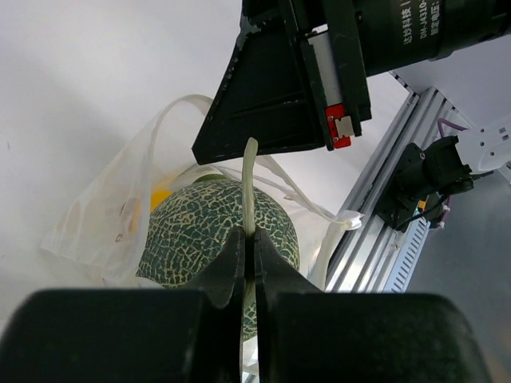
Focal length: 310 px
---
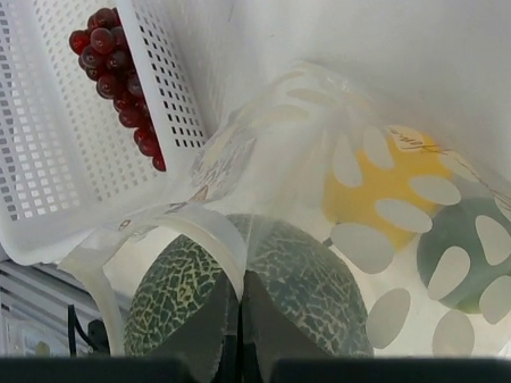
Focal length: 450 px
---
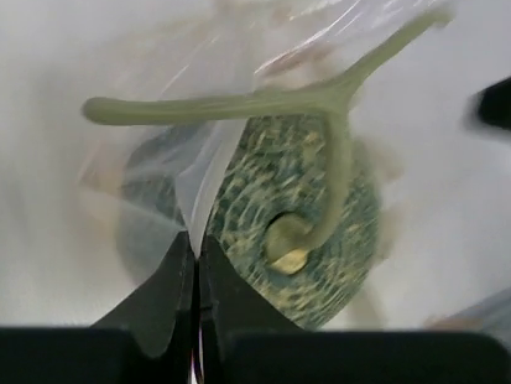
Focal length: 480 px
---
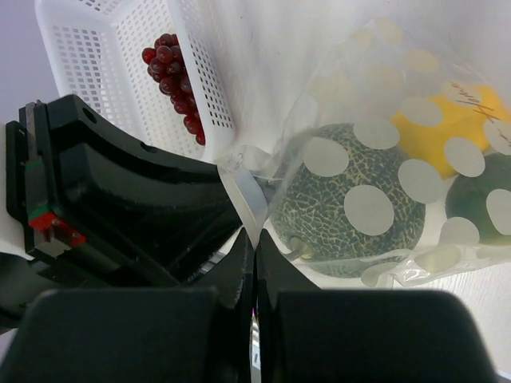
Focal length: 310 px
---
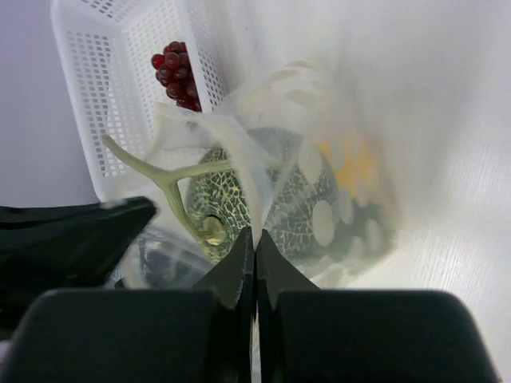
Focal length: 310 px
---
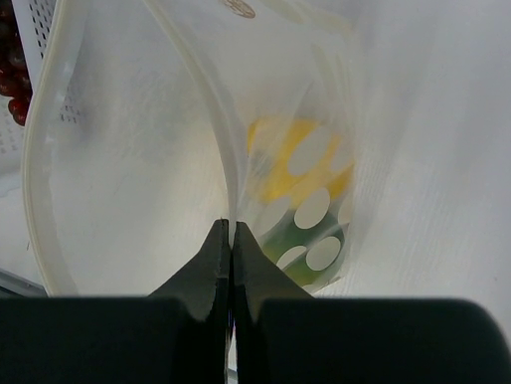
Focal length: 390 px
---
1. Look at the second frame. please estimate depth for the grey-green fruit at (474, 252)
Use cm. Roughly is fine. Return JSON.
{"value_cm": 28}
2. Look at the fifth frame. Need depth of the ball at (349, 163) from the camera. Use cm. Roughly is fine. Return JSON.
{"value_cm": 37}
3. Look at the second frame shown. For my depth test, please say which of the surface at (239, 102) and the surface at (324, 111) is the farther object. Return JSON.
{"value": "surface at (239, 102)"}
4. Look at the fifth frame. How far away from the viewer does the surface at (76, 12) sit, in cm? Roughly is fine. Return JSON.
{"value_cm": 50}
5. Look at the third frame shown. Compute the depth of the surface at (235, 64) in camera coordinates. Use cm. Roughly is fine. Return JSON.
{"value_cm": 44}
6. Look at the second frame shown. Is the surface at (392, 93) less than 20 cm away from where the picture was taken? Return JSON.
{"value": false}
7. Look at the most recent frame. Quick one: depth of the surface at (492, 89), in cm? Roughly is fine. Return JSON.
{"value_cm": 33}
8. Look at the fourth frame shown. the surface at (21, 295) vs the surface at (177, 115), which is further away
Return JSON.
{"value": "surface at (177, 115)"}
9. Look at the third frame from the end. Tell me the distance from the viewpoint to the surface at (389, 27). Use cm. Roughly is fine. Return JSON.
{"value_cm": 32}
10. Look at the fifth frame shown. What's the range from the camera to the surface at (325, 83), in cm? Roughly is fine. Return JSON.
{"value_cm": 39}
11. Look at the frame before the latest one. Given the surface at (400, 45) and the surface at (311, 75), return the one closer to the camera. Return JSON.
{"value": "surface at (400, 45)"}
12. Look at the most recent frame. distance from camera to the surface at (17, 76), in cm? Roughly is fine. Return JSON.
{"value_cm": 35}
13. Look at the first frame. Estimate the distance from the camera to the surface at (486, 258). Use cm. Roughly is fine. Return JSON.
{"value_cm": 62}
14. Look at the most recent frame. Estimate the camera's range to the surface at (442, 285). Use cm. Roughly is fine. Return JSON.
{"value_cm": 36}
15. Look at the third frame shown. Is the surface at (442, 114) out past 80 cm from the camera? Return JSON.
{"value": false}
